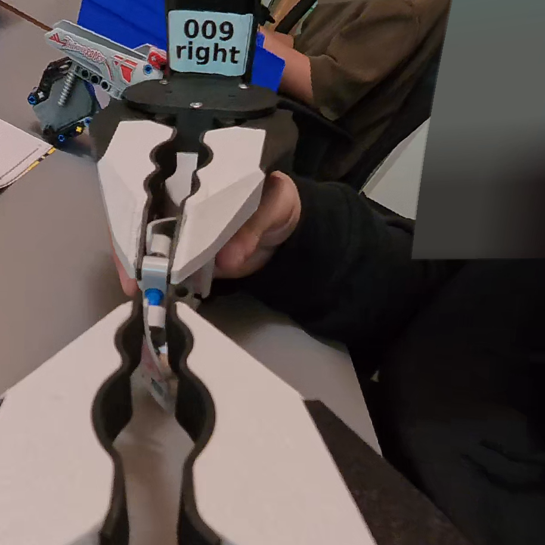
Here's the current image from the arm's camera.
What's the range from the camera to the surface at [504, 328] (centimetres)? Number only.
33.4
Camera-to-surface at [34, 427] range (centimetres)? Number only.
7.8
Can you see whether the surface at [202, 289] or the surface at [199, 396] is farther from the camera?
surface at [202, 289]
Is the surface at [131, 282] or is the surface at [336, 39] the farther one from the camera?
surface at [336, 39]
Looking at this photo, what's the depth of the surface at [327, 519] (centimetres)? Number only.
7.1
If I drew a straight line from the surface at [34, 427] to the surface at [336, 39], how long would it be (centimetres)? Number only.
119.1
